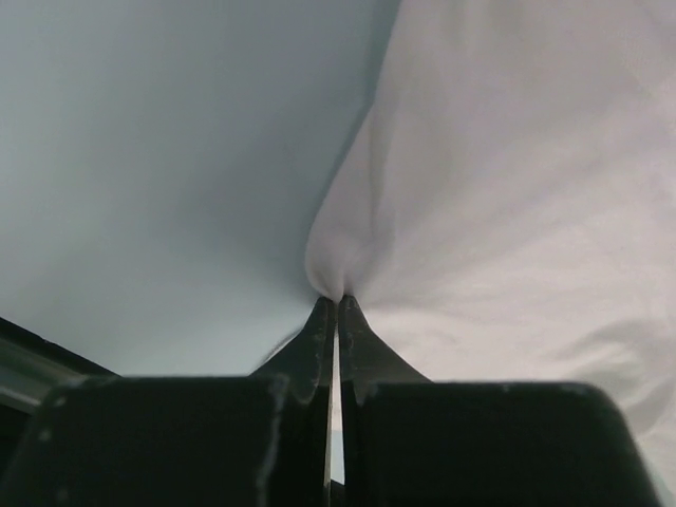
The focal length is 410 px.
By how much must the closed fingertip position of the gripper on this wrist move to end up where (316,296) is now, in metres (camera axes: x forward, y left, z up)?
(0.006, 0.008, 0.001)

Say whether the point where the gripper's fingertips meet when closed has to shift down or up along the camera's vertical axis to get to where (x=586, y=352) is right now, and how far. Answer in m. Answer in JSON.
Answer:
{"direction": "down", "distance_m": 0.029}

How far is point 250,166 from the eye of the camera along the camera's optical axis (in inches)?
4.73

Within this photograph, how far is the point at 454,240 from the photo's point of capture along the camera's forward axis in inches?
5.43

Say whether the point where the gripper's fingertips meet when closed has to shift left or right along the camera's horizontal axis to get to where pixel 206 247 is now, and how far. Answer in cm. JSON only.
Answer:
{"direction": "left", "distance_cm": 4.3}

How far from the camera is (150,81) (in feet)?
0.343

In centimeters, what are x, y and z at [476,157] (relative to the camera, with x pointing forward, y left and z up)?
(11.9, -3.9, 2.7)

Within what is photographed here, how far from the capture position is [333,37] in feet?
0.333

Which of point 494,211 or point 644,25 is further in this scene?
point 494,211

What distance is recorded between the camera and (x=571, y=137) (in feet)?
0.384

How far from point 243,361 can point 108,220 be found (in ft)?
0.264

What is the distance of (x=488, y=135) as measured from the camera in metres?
0.115

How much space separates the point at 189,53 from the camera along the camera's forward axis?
101mm

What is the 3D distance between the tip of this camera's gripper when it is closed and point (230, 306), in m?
0.040

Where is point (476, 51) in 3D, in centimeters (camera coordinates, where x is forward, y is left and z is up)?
(10.1, -3.3, 4.9)

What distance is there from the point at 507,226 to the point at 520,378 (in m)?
0.094

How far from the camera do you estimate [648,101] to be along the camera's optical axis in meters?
0.112

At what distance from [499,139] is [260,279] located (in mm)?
90

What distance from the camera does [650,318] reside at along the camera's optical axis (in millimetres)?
174

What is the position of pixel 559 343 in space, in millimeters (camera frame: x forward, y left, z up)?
(179, -95, -41)

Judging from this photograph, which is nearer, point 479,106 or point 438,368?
point 479,106

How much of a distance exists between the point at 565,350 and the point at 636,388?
58 mm

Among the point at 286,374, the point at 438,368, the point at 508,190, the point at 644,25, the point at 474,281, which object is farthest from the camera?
the point at 438,368

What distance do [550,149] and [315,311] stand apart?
8.4 centimetres

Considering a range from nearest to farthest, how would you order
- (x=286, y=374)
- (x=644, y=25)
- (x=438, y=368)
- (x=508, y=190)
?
1. (x=286, y=374)
2. (x=644, y=25)
3. (x=508, y=190)
4. (x=438, y=368)

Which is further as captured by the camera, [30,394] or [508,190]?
[30,394]

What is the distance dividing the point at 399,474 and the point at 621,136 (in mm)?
126
